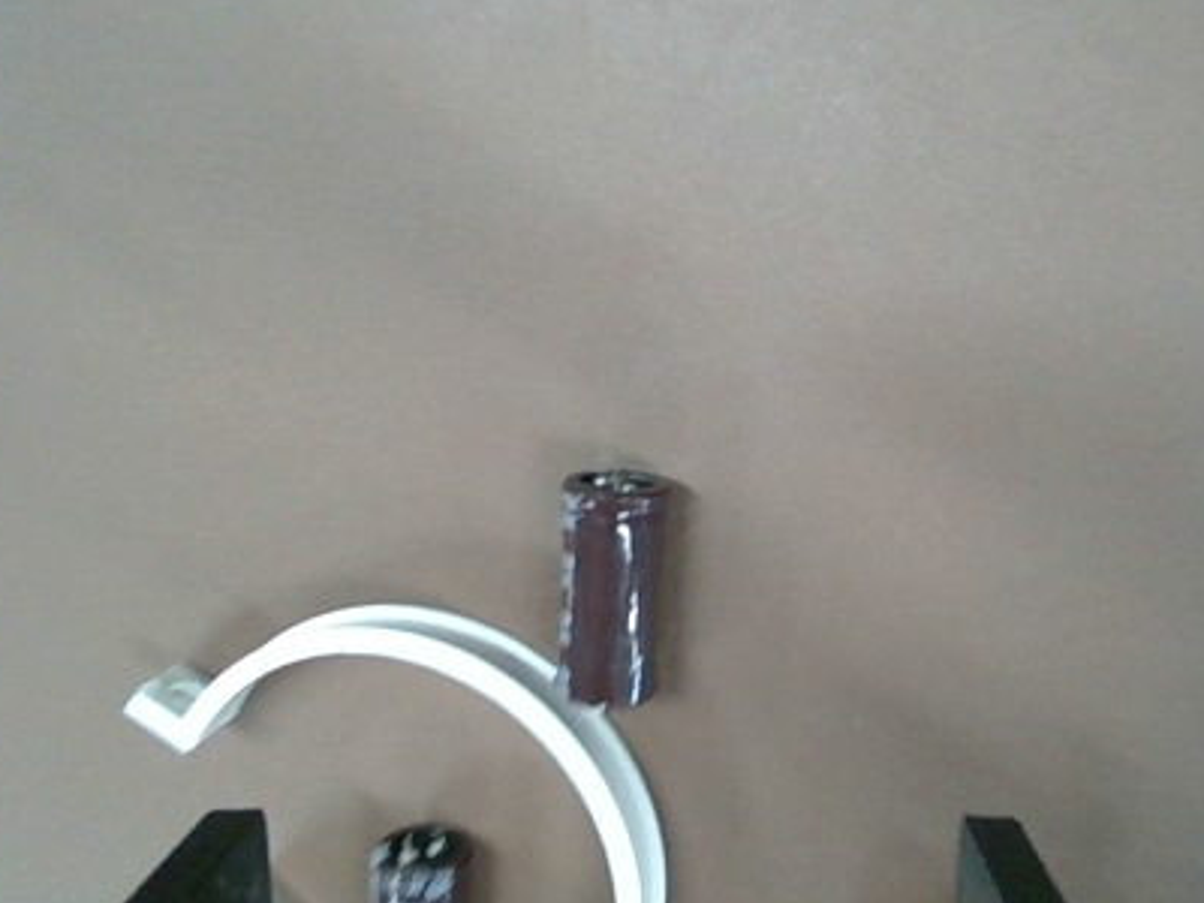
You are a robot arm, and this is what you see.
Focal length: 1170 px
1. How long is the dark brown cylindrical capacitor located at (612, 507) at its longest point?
About 0.064m.
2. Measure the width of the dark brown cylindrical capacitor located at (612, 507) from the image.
About 0.026m across.
